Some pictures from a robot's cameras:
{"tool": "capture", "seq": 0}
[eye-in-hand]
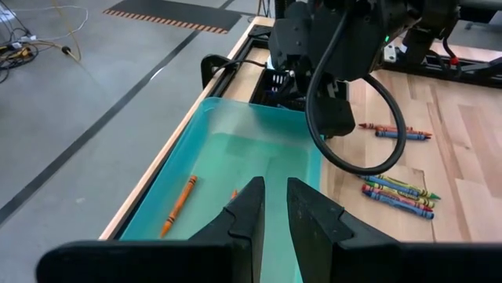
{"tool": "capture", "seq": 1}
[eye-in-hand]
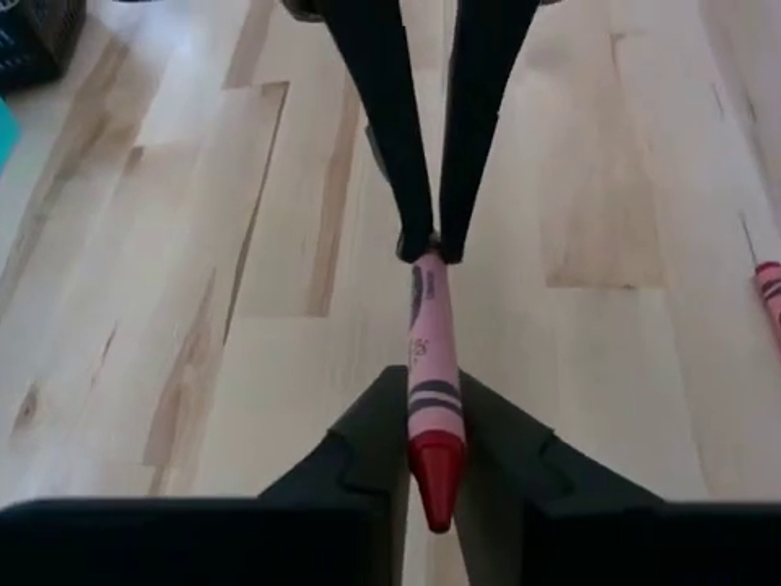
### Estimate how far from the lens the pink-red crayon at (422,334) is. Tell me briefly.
Depth: 10.6 cm.

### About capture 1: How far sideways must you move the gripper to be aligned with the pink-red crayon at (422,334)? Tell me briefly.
Approximately 0.1 cm left.

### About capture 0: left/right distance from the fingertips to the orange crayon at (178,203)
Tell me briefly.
10.9 cm left, more or less.

